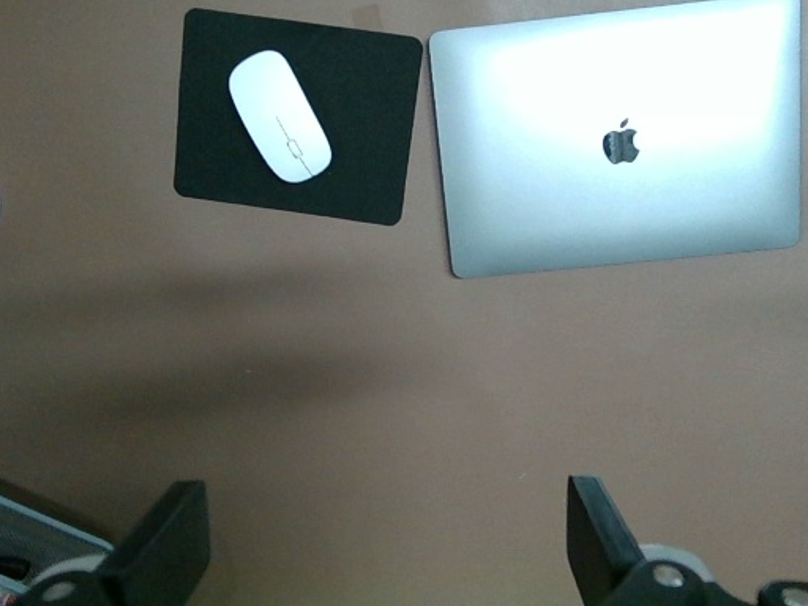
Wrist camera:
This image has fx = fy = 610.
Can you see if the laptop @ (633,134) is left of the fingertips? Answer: no
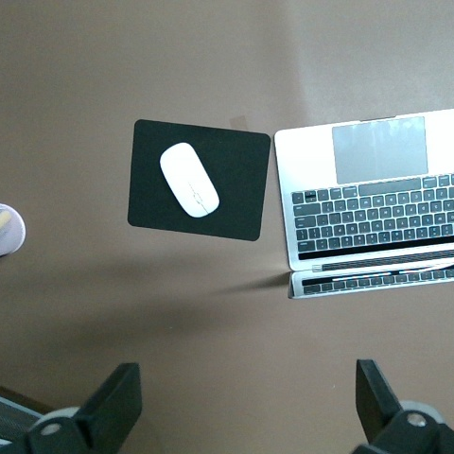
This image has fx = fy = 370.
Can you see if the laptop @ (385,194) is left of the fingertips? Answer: no
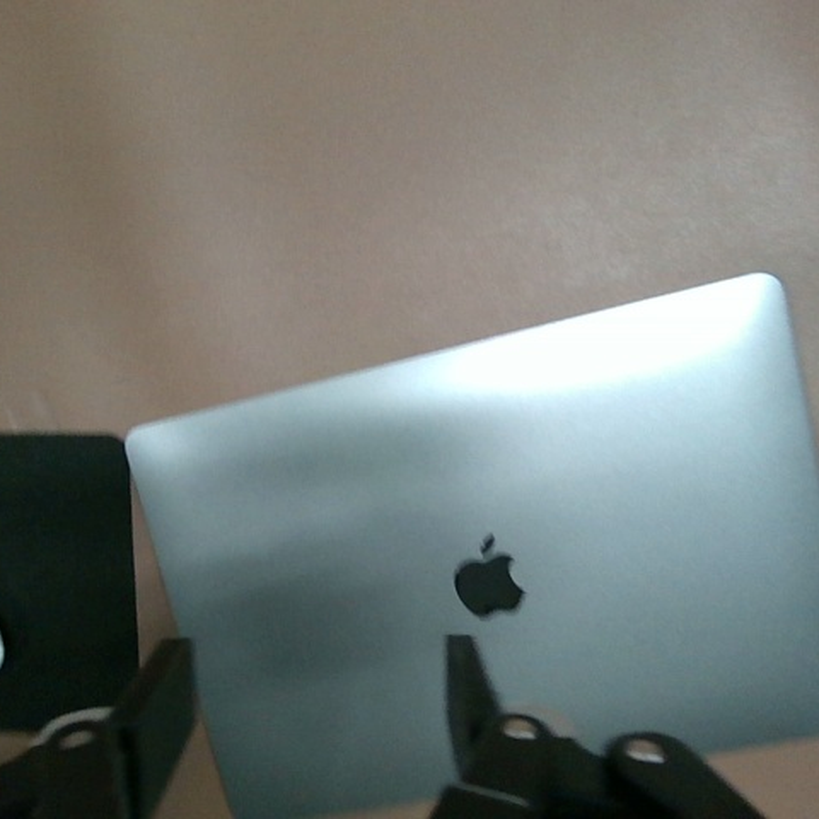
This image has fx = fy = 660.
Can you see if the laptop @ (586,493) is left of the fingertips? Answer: no
